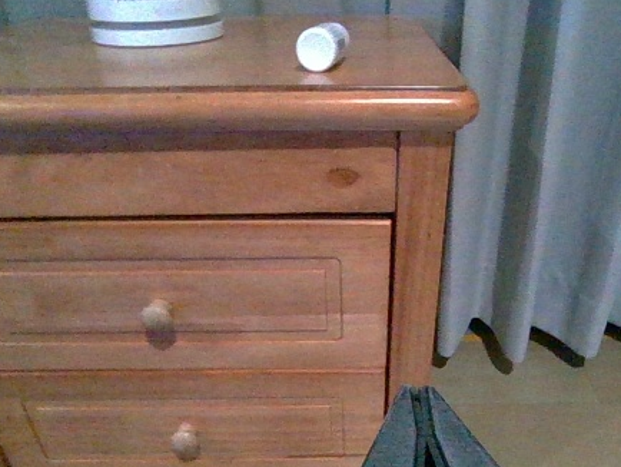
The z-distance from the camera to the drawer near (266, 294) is 473 mm.
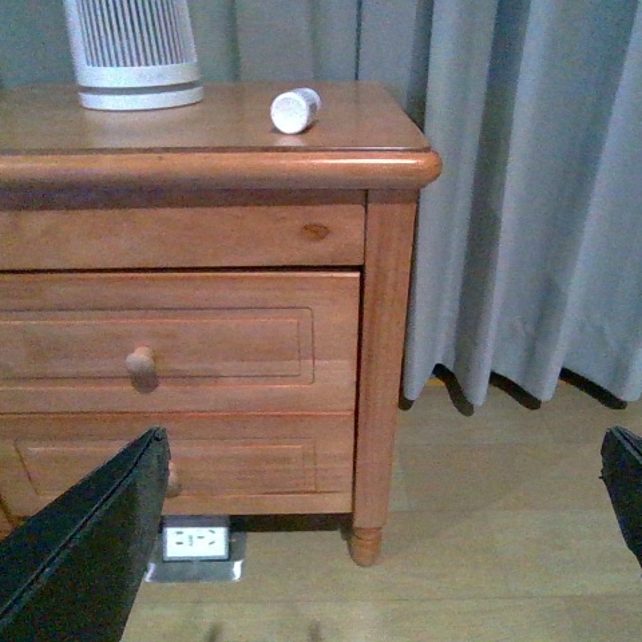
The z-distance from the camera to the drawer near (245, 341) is 473 mm.
